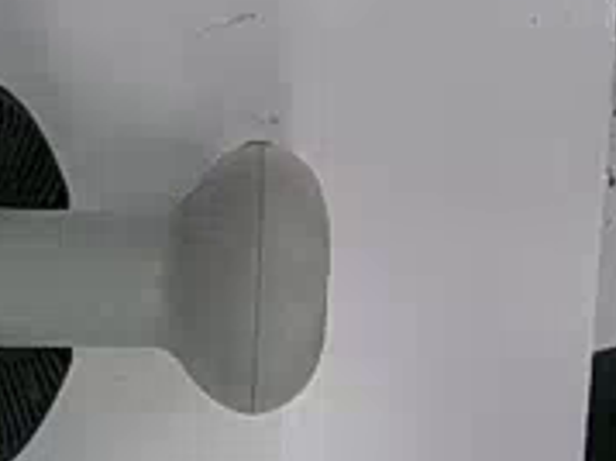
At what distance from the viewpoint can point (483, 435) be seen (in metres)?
0.342

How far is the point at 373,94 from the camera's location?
0.284 meters

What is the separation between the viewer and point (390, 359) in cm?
30.2

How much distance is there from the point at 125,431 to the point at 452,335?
0.495 ft

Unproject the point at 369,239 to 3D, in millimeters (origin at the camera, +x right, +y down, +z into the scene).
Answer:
(24, 4, 289)

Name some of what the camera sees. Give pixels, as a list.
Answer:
- scanner [252,276]

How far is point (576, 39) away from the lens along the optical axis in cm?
35.6

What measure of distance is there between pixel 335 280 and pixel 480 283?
8.3 cm

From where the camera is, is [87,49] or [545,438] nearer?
[87,49]

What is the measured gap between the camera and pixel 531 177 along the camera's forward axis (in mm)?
345

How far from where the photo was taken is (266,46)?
254 millimetres

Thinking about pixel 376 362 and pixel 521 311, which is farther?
pixel 521 311

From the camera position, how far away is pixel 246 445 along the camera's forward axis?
0.864 ft

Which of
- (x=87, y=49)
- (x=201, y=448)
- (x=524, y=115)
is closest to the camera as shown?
(x=87, y=49)

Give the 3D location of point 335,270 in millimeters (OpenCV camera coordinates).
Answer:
(10, 15, 280)

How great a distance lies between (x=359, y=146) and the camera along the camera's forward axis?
282 mm

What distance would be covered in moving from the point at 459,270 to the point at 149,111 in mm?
155

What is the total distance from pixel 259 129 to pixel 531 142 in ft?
0.482
